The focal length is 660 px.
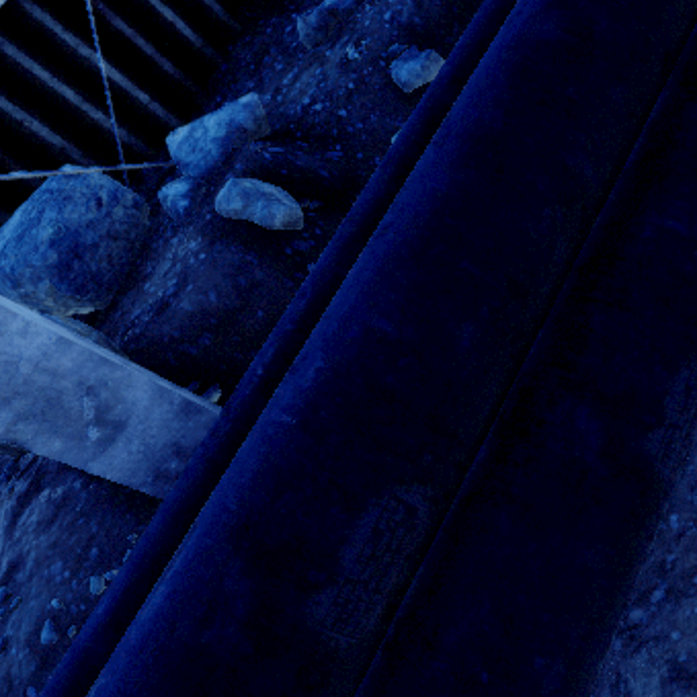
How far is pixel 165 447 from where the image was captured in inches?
175

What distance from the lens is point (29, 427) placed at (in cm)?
397

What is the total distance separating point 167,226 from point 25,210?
123 cm

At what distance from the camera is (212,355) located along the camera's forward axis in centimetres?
560

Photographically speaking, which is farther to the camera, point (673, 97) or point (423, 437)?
point (673, 97)

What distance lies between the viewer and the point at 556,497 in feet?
6.85

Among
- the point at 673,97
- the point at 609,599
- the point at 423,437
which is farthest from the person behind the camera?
the point at 673,97

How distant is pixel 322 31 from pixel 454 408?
647 cm

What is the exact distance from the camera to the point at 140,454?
4.36 m

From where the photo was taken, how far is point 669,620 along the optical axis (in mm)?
2800

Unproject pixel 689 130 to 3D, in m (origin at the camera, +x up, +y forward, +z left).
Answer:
(0.85, 2.30, -1.33)

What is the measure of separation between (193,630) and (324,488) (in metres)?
0.48

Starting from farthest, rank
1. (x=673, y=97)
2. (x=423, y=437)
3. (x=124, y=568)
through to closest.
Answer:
(x=124, y=568) → (x=673, y=97) → (x=423, y=437)

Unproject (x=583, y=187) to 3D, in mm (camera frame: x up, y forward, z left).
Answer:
(544, 2076, -797)

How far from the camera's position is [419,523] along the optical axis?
78.7 inches

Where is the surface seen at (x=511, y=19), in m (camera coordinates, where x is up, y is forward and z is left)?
(1.25, 2.29, -0.62)

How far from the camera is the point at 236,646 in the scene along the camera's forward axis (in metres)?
1.87

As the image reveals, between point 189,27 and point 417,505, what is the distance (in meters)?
7.82

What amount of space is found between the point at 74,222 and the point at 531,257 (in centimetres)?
534

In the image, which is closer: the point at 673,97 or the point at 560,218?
the point at 560,218

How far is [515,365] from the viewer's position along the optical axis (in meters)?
2.11

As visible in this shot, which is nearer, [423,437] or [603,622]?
[423,437]

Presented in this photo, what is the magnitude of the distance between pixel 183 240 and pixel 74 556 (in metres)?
2.58
